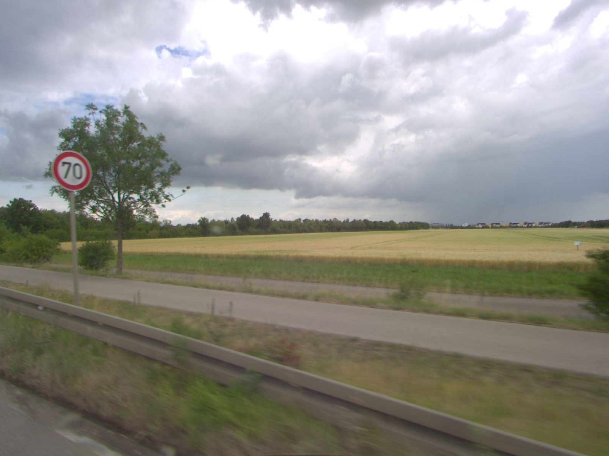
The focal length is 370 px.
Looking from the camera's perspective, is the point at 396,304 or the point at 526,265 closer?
the point at 396,304

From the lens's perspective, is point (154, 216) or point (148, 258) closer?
point (154, 216)

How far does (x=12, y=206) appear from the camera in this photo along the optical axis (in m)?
73.0

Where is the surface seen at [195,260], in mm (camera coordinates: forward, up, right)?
(26958, -2313, -7914)

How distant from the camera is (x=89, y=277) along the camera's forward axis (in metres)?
13.5

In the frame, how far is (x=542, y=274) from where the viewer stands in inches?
652

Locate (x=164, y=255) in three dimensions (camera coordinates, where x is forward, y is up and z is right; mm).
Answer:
(31020, -2243, -11631)

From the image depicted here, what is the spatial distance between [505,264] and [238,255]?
1782cm

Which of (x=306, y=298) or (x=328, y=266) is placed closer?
(x=306, y=298)

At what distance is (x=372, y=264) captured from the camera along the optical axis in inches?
851

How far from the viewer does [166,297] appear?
9467mm

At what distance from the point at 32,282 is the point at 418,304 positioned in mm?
11583

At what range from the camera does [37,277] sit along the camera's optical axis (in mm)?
13305

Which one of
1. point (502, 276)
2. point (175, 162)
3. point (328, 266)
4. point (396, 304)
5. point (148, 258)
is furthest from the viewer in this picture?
point (148, 258)

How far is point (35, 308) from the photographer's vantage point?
489cm

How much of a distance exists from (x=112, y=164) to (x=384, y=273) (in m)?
12.4

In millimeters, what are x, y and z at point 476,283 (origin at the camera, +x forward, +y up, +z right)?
(14238, -2050, 6557)

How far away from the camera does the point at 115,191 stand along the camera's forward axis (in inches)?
529

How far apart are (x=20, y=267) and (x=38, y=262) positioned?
2.35m

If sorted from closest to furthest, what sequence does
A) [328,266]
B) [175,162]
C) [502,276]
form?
[175,162] < [502,276] < [328,266]

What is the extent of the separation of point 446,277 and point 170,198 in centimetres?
1236

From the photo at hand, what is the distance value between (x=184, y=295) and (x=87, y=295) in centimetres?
245

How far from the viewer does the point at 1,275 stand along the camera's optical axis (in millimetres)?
13764
